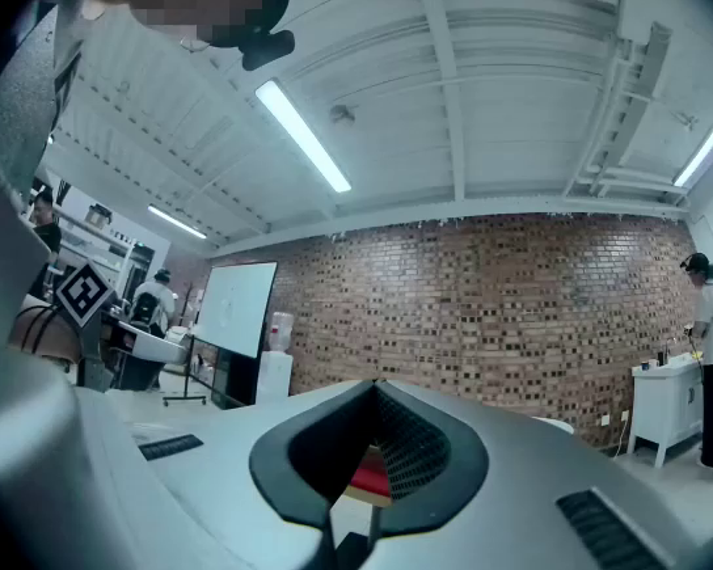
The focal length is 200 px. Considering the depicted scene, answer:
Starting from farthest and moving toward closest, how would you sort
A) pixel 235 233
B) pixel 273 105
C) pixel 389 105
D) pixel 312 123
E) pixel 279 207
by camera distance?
pixel 235 233 → pixel 279 207 → pixel 312 123 → pixel 389 105 → pixel 273 105

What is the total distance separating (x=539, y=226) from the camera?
1.747m

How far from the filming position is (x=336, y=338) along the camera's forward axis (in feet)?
8.097

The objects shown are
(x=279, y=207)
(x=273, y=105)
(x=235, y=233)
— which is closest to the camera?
(x=273, y=105)

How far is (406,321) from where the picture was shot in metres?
2.142

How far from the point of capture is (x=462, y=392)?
5.451ft

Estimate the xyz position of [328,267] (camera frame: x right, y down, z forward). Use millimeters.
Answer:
(-417, -249, 2899)

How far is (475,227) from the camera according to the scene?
2.113m

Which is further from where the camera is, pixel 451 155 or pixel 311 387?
pixel 311 387

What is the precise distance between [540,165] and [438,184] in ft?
4.622

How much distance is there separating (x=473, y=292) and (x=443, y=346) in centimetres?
66.2

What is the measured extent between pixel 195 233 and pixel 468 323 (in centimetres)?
590.7

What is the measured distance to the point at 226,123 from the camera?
1.792 metres

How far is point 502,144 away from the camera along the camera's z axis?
1.596 m

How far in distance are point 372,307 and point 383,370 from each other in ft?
2.443

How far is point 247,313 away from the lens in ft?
6.751

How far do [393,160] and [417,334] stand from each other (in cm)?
212.9

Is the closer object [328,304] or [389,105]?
[389,105]

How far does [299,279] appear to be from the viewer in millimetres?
3081

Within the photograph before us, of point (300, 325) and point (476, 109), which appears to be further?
point (300, 325)

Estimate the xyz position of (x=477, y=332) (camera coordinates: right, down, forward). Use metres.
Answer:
(1.220, 0.491, 1.766)

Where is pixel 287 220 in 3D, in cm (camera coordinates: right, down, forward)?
(-142.5, -130.4, 387.2)

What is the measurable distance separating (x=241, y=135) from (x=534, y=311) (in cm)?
396.0
